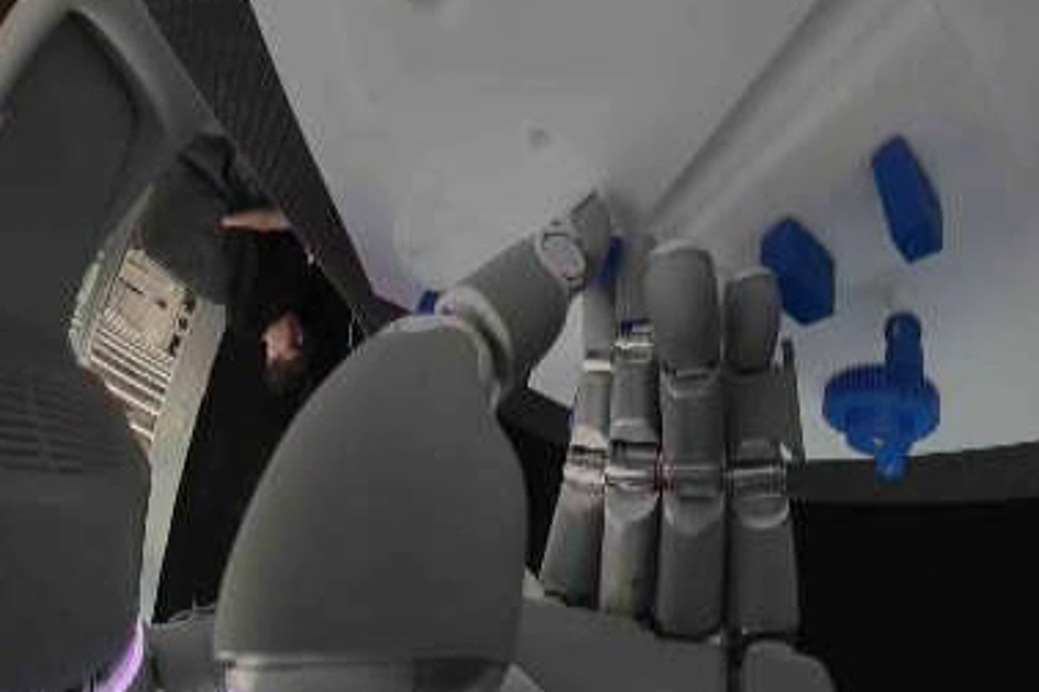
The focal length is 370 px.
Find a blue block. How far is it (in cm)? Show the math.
Position in the image: (803, 270)
Opposite edges: (780, 224), (823, 316)
Apparent size = √((823 - 780)² + (316 - 224)²) = 102 px
True size ≈ 2.4 cm
Depth = focal length · true size / apparent size = 370 · 2.4 / 102 = 8.7 cm
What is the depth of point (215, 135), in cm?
72.2
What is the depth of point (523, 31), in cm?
7.6
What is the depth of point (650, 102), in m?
0.08
